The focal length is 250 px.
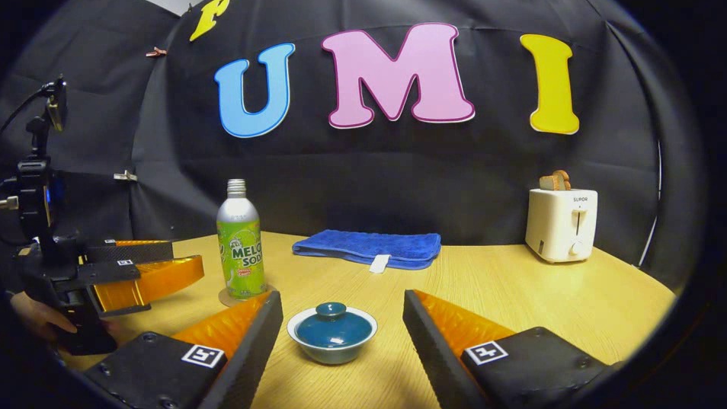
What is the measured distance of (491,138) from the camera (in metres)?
0.541

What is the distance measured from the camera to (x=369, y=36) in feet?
1.758

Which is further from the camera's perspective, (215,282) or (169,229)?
(169,229)

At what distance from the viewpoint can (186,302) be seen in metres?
0.284

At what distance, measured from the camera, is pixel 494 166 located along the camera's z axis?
56.3 cm

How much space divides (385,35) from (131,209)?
1073 millimetres

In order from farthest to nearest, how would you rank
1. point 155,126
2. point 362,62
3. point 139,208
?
point 155,126 → point 139,208 → point 362,62

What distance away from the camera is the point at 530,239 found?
0.534 meters

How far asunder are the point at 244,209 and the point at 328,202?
0.435 m

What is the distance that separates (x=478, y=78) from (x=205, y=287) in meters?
0.802

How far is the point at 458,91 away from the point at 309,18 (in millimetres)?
547

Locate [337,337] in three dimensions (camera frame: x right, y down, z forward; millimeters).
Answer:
(-19, 129, 180)

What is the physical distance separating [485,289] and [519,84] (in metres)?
0.541

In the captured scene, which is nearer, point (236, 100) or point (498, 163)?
point (498, 163)

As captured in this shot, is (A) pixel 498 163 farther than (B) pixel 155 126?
No

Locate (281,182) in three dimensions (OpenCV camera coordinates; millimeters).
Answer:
(-266, -80, 761)

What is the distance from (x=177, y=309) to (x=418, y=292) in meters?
0.351

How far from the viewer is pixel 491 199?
59.4cm

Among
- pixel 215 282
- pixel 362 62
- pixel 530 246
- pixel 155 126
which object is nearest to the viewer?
pixel 215 282

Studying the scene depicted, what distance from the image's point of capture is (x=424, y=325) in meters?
0.105

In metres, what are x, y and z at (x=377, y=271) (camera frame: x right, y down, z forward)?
(0.032, 0.161, 0.499)

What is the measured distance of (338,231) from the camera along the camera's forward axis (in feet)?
2.534

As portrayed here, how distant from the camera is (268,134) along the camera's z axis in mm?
715
